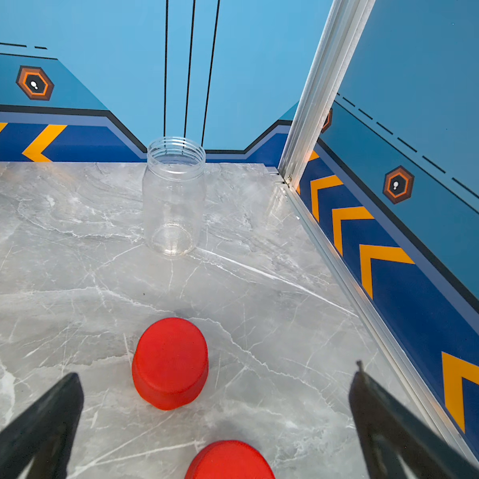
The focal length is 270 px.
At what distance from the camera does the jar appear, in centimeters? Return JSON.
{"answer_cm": 28.1}

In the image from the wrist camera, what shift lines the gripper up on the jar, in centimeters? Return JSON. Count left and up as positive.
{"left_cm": 4.8, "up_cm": 0.8}

